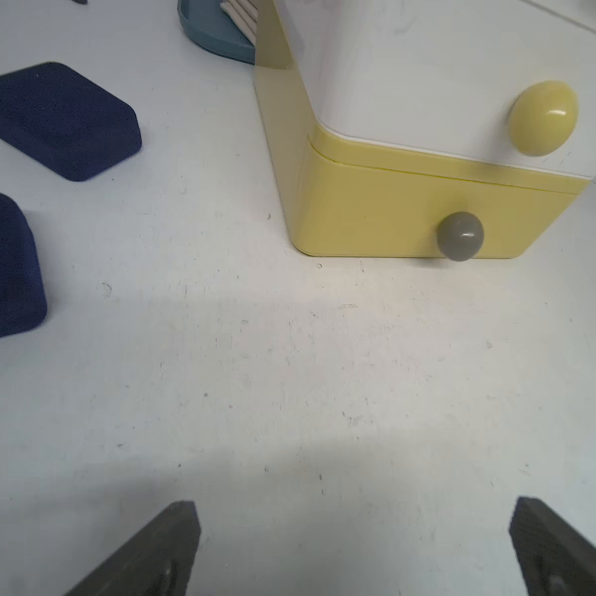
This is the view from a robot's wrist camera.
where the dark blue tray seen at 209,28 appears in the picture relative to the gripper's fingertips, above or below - above
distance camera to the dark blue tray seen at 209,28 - 30.0 centimeters
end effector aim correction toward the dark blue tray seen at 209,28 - 11.7 centimeters to the left, then 17.2 centimeters up
